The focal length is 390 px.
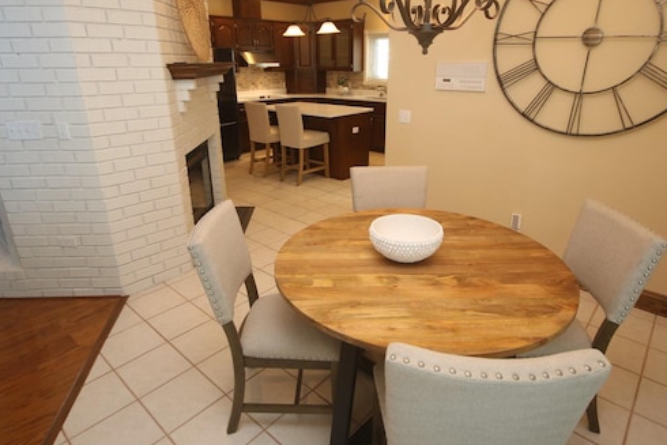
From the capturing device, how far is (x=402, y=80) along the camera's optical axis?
3.02 m

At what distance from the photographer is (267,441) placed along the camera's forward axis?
1680mm

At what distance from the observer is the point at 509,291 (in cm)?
136

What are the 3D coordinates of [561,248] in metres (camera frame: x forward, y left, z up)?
(2.69, -1.55, -0.17)

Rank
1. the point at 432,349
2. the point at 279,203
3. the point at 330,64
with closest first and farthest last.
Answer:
the point at 432,349 → the point at 279,203 → the point at 330,64

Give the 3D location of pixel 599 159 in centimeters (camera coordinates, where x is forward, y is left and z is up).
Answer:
(236, -161, 38)

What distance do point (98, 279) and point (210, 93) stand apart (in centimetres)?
180

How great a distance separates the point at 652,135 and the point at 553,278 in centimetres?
140

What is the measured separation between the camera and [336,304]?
4.26 feet

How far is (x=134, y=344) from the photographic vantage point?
2.23 metres

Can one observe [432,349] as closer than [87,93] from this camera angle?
Yes

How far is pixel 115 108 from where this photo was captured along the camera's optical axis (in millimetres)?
2275

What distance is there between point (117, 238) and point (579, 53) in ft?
9.90

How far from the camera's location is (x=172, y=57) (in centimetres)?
256

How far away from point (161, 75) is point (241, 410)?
1.94 metres

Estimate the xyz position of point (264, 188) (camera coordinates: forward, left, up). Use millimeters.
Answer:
(4872, 848, 433)

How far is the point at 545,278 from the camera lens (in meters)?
1.44

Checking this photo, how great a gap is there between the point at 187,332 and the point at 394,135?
2.10 meters

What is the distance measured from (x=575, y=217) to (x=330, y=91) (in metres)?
5.72

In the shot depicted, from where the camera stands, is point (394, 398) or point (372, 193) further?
point (372, 193)

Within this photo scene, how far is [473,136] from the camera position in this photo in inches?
111

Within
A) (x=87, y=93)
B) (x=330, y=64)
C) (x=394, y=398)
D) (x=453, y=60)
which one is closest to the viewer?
(x=394, y=398)

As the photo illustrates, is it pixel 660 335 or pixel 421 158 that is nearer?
pixel 660 335
